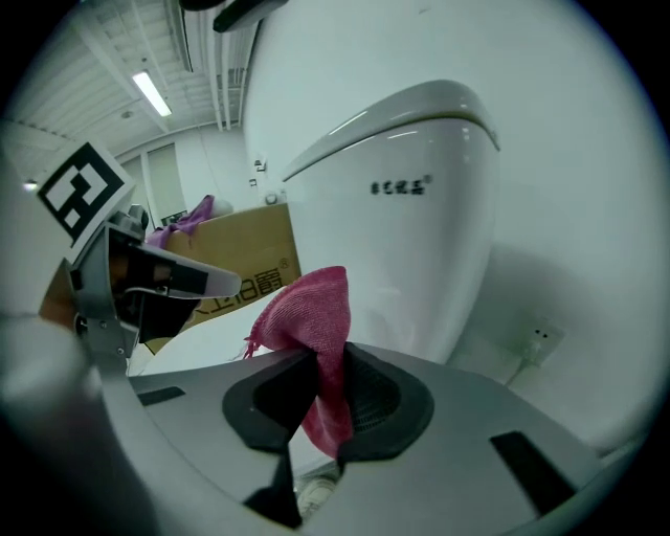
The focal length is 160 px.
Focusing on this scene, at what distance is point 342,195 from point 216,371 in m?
0.169

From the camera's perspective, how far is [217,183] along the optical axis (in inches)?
111.07

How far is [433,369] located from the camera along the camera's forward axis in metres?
0.059

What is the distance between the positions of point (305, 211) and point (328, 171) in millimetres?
108

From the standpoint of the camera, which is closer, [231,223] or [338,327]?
[338,327]

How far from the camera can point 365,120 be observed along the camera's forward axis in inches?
3.72

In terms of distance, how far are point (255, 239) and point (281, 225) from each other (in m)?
0.085

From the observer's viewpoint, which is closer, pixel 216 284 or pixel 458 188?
pixel 458 188

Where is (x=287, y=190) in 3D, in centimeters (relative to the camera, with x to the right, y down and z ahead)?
(-9.5, -15.9, 31.3)

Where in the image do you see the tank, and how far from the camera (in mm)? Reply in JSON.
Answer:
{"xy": [407, 208], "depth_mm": 98}

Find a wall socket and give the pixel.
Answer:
[539, 340]

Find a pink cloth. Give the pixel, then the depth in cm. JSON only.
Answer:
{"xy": [315, 326], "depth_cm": 9.5}

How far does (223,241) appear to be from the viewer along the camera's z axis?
1.276 ft

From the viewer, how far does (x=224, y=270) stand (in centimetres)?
13.5

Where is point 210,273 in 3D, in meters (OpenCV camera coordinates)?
(-0.106, 0.008, 0.119)

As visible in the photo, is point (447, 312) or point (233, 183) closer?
point (447, 312)

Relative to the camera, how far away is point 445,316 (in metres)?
0.105

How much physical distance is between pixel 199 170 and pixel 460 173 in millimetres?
4361

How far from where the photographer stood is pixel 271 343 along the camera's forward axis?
101 mm

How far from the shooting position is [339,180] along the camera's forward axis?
15.0 cm
